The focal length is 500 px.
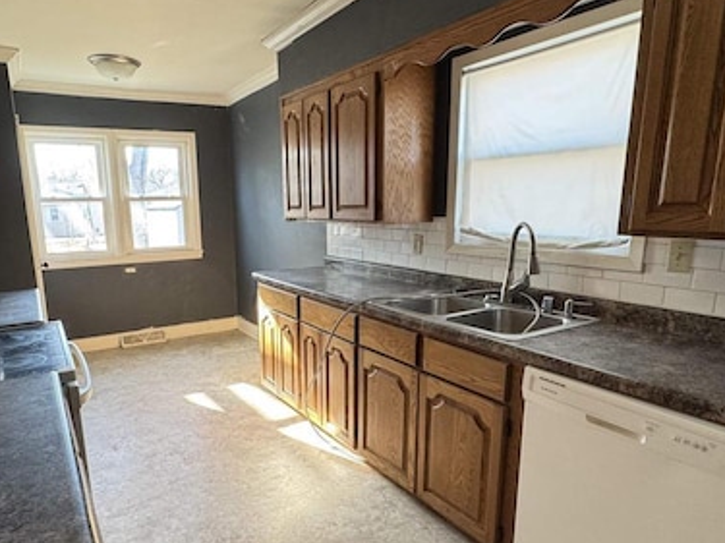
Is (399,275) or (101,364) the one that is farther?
(101,364)

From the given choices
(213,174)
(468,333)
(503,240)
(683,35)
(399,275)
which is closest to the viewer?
(683,35)

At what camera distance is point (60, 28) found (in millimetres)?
3213

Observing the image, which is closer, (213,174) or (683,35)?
(683,35)

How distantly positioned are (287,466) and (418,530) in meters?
0.82

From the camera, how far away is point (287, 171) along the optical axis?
3.60 metres

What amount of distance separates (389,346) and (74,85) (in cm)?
411

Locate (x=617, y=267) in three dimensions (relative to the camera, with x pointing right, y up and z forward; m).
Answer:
(0.98, 0.00, 2.15)

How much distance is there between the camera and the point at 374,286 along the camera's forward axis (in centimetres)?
307

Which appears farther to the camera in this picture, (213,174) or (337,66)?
(213,174)

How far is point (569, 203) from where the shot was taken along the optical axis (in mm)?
2416

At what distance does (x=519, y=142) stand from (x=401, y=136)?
595 mm

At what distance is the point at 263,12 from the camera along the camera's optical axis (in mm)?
3320

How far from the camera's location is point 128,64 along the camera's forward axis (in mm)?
3830

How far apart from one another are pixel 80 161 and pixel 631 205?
15.6 feet

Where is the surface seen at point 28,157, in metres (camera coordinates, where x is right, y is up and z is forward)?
(-3.16, 1.07, 4.39)

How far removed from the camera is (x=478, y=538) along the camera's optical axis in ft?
6.56

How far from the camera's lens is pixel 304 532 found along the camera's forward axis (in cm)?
212

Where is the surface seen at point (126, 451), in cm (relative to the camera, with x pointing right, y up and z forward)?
(-143, -109, 276)

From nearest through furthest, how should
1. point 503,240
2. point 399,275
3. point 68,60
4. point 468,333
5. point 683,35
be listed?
point 683,35, point 468,333, point 503,240, point 399,275, point 68,60

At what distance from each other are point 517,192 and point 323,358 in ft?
4.41

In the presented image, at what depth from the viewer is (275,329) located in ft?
11.3

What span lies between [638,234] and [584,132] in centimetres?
72
